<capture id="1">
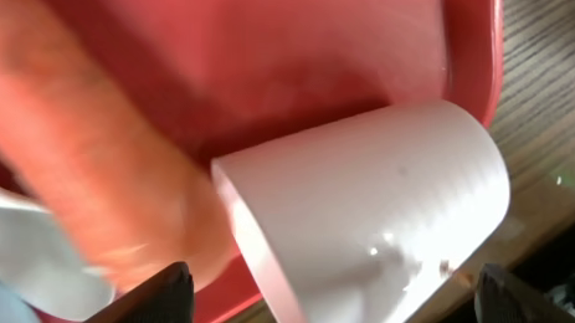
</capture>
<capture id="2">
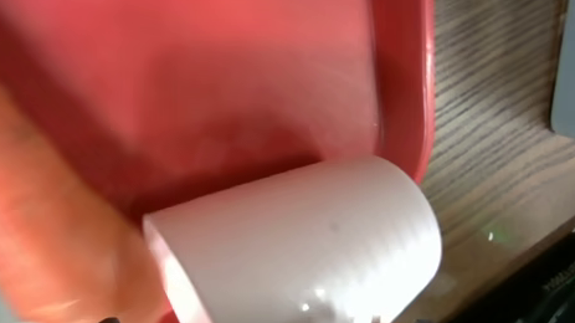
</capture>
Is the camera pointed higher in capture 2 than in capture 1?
yes
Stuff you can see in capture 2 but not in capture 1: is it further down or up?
up
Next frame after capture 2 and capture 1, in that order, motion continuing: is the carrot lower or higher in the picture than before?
higher
